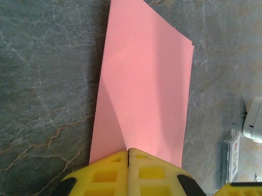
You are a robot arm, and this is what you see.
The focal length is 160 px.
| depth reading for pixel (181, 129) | 14.3 cm |
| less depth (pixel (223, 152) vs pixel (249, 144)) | Pixel (223, 152) |
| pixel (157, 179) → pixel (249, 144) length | 46.7 cm |
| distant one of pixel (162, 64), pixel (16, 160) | Pixel (162, 64) |
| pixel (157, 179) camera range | 6.0 cm |
